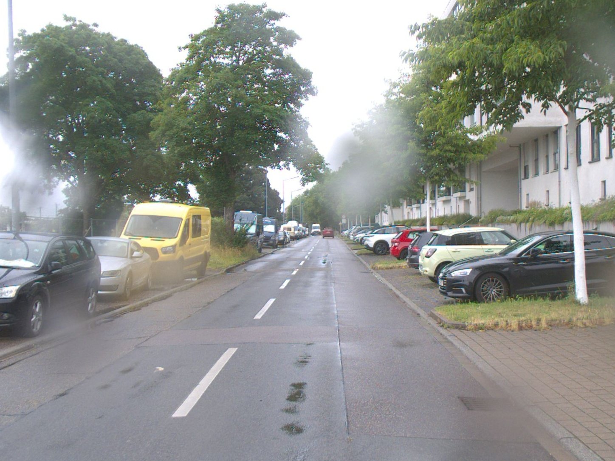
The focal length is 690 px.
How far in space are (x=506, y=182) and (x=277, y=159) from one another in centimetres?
2656

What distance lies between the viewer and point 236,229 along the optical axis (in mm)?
39527

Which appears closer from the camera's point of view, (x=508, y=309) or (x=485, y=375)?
(x=485, y=375)

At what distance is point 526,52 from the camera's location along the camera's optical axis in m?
9.23

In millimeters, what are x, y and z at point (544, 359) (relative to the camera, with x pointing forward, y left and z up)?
(8035, -2827, -1472)

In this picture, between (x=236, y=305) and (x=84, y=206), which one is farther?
(x=84, y=206)

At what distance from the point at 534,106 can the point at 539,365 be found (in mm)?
4763

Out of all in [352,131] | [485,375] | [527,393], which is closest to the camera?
[527,393]

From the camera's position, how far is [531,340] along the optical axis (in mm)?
9325

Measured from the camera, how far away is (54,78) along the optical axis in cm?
4606

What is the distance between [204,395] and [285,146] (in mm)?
33775

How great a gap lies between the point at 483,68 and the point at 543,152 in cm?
3369

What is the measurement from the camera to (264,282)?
21036 millimetres

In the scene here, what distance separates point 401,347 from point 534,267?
5.32 m

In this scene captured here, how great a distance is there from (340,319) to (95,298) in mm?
4990

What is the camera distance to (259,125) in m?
38.0

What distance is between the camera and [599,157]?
3318 cm

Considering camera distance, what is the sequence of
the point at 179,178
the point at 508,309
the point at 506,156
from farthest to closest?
1. the point at 179,178
2. the point at 506,156
3. the point at 508,309

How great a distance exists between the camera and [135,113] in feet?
195

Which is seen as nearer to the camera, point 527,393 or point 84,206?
point 527,393

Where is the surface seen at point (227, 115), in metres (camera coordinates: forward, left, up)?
(35.76, 4.10, 5.70)

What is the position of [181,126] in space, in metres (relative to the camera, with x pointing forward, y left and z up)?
(34.62, 6.30, 4.93)

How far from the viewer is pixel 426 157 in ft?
92.1
